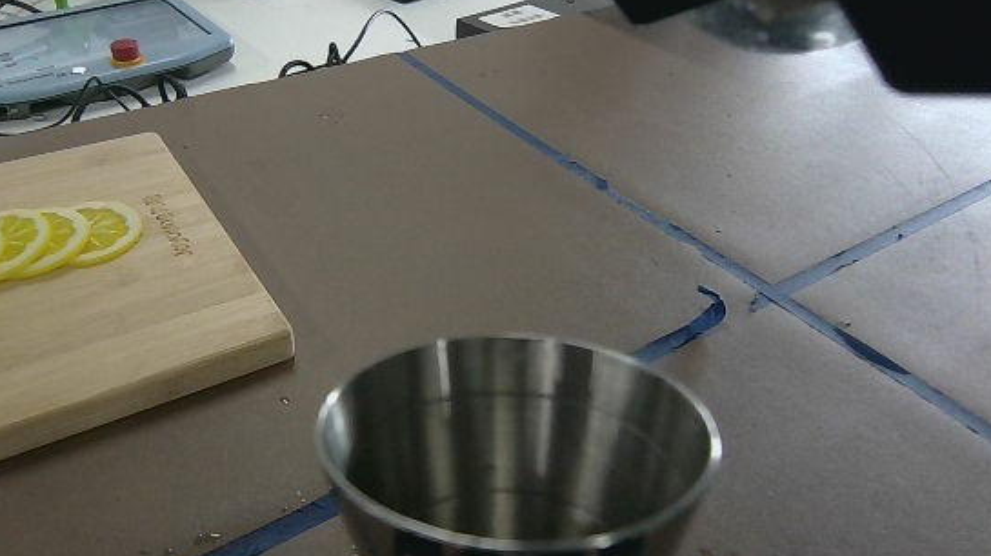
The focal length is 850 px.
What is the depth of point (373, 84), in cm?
67.4
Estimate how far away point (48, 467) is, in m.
0.34
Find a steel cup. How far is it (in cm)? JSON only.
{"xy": [522, 478], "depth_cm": 14.7}
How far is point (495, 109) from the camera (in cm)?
63.9
